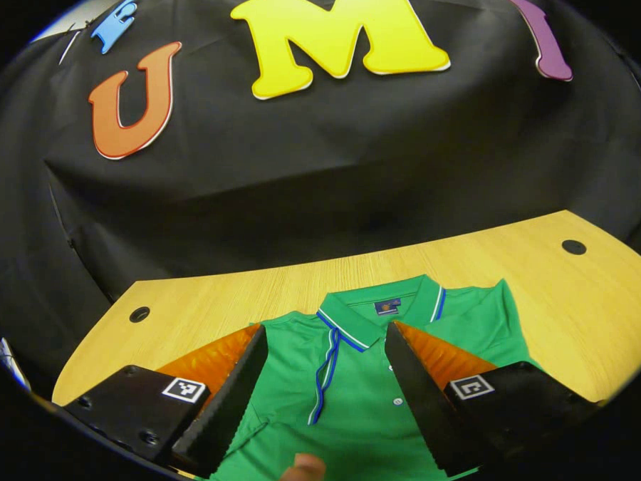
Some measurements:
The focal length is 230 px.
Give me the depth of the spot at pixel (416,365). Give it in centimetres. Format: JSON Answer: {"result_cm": 8.8}
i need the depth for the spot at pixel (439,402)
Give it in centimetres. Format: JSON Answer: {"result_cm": 5.6}
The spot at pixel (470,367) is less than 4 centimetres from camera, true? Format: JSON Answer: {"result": false}
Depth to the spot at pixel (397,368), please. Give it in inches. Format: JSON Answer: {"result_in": 4.3}
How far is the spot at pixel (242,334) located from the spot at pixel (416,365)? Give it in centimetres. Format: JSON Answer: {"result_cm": 10.1}
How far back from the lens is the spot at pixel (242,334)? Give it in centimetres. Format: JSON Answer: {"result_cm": 12.4}
